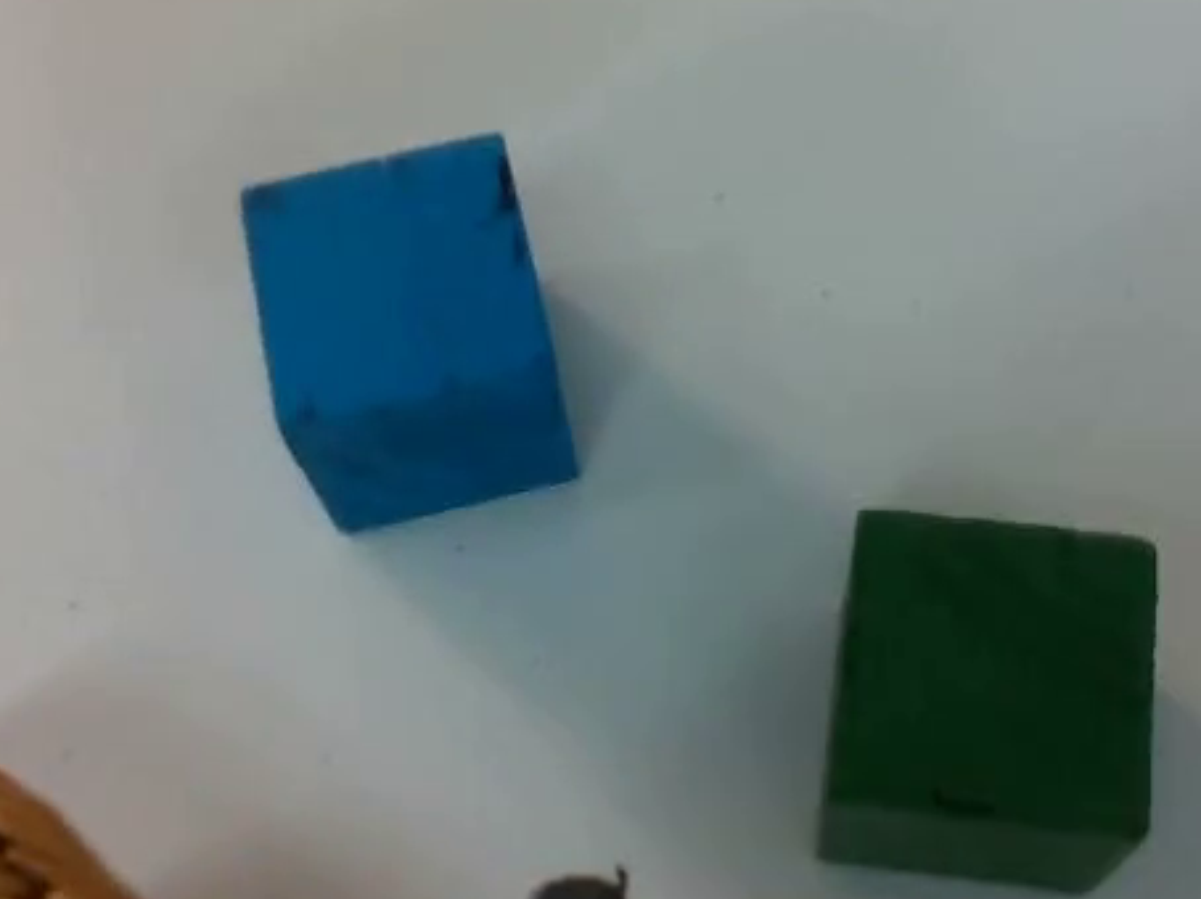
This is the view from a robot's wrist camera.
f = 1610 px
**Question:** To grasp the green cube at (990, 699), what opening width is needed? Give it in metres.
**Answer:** 0.048 m

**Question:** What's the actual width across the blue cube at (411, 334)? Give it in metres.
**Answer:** 0.047 m

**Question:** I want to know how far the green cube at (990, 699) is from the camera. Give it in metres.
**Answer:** 0.245 m

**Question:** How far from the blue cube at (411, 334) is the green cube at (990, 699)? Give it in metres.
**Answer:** 0.113 m

